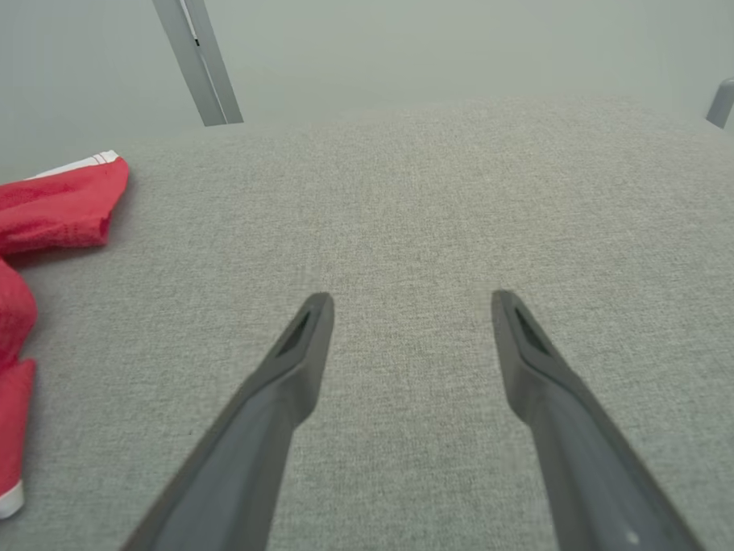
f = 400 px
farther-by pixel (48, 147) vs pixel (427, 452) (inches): 24.5
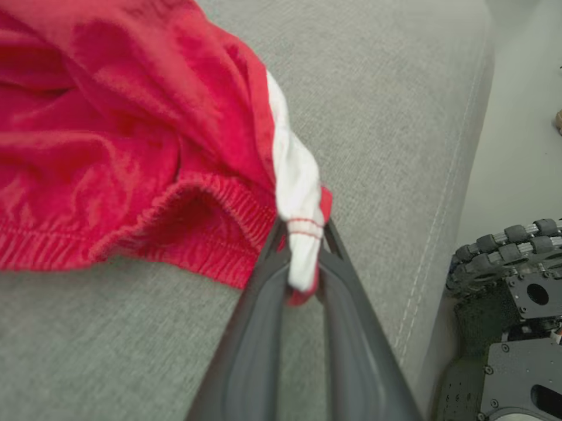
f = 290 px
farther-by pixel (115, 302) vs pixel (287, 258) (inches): 1.3
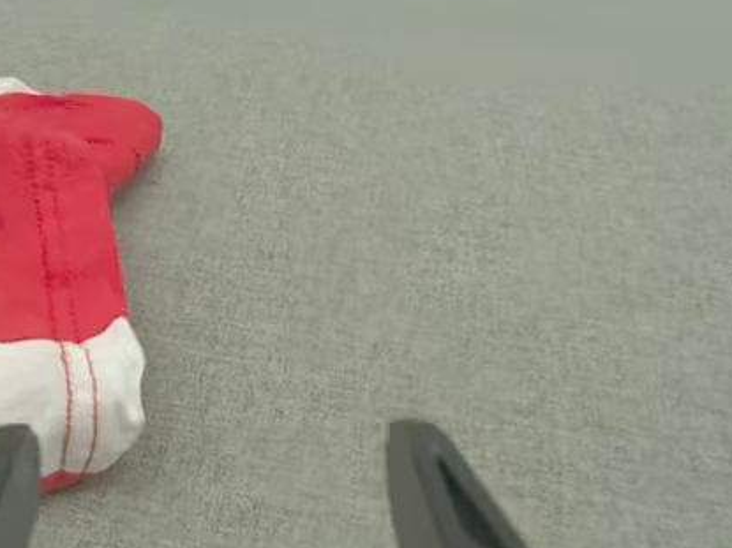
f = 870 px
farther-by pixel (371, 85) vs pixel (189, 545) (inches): 6.7
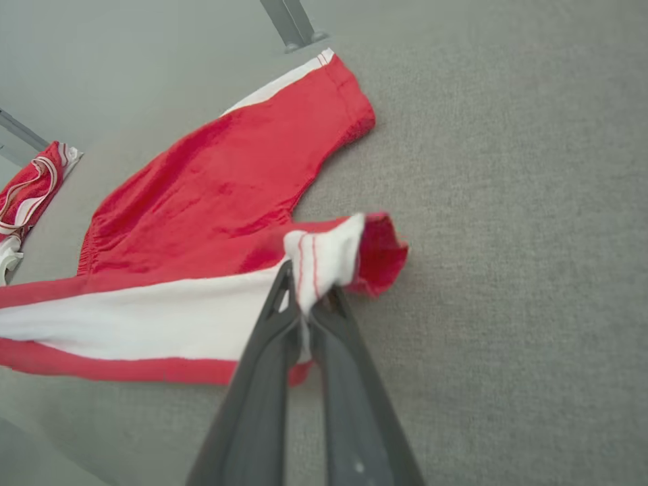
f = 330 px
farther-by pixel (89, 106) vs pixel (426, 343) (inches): 30.5
